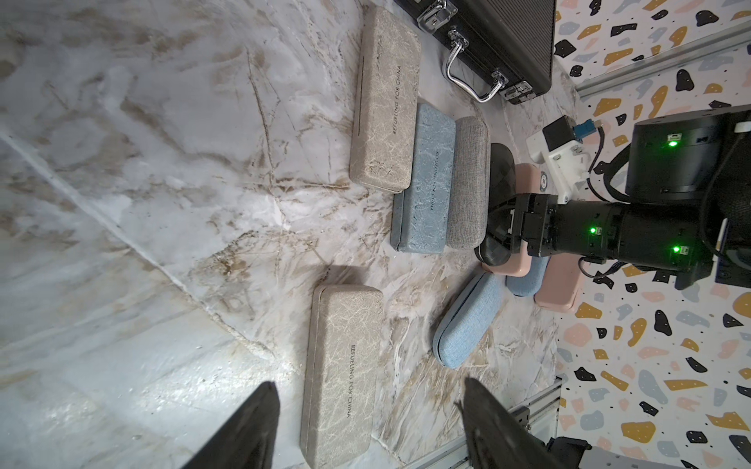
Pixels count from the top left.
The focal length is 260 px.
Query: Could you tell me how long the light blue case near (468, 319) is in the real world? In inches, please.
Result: around 6.0 inches
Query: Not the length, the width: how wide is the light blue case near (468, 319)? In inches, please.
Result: around 2.5 inches
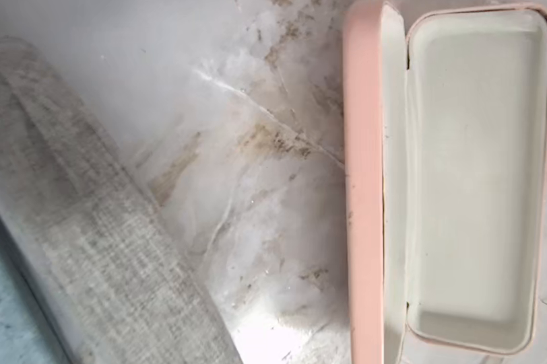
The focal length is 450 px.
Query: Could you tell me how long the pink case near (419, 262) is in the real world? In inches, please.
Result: around 6.3 inches
